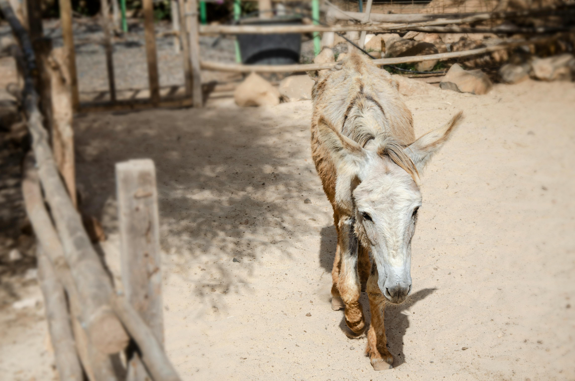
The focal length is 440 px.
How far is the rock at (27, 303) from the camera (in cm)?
371.9
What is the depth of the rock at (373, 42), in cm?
721.5
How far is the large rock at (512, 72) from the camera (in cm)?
540.2
